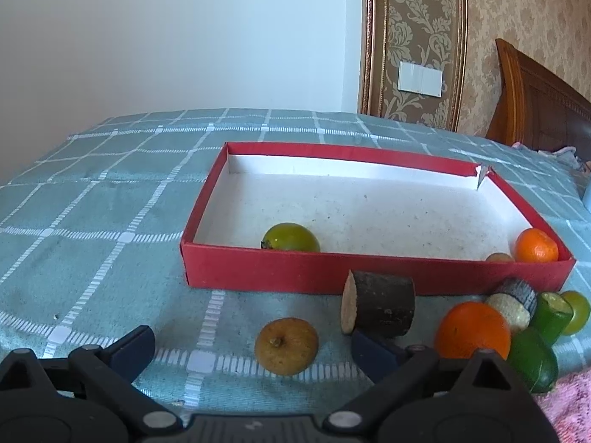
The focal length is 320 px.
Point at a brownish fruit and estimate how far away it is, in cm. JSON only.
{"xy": [286, 346], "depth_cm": 13.6}
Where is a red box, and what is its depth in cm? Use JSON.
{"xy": [236, 200], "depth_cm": 28.3}
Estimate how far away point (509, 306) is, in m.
0.135
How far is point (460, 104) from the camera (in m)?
0.817
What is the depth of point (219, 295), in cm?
19.1
